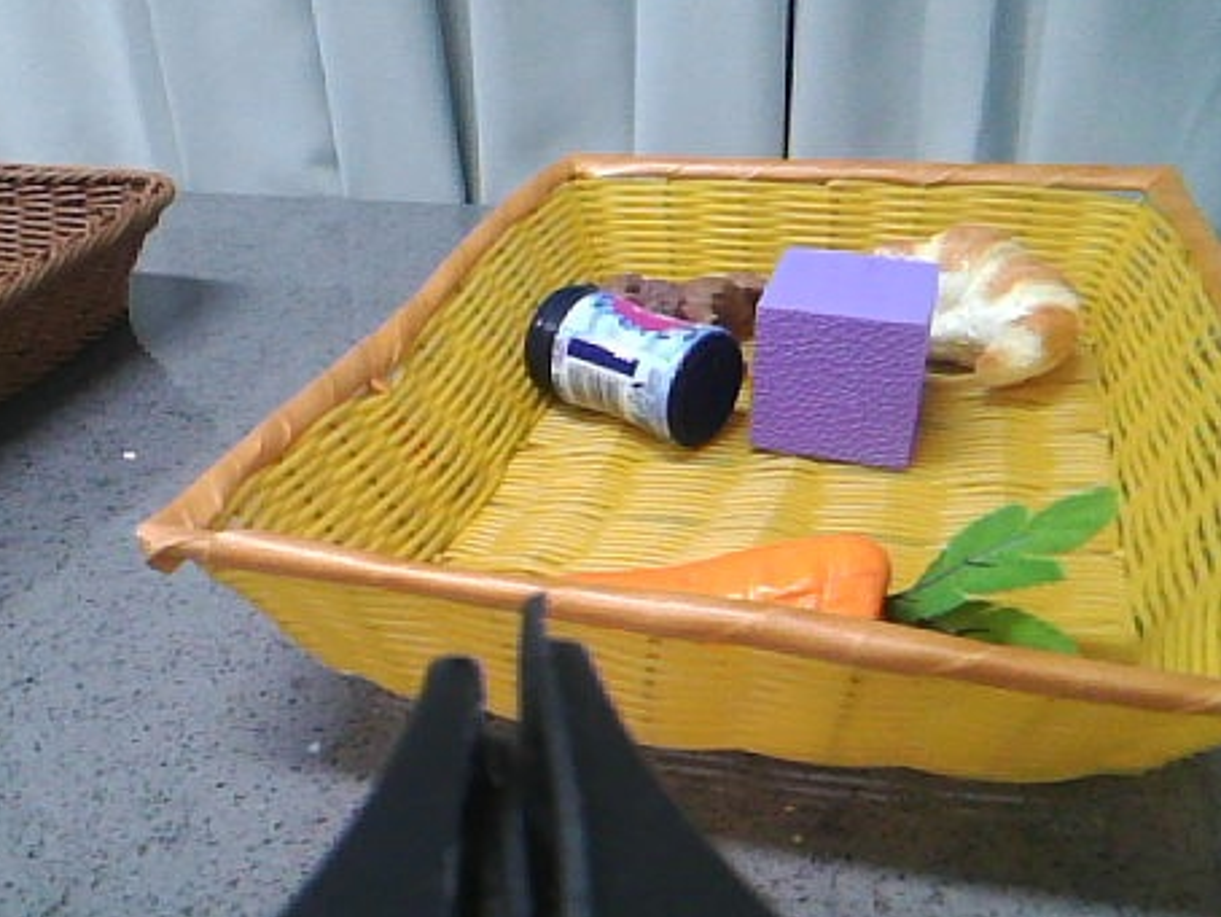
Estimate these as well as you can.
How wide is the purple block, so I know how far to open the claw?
58 mm
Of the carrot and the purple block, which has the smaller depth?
The carrot
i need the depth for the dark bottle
500 mm
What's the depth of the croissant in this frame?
524 mm
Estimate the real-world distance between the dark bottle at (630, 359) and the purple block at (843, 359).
77 mm
